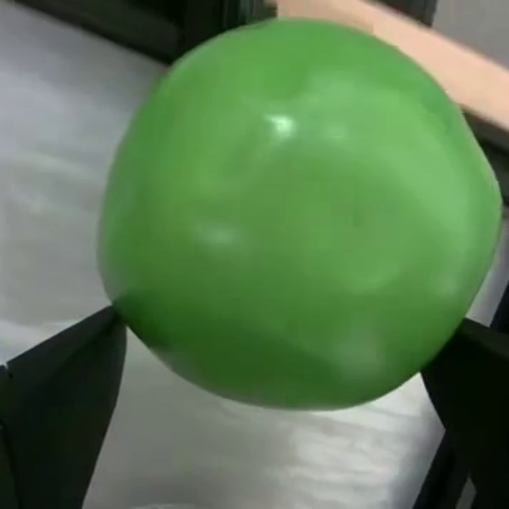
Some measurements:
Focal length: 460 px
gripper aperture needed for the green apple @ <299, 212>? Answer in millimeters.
70

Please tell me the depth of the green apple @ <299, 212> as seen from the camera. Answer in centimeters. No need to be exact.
7

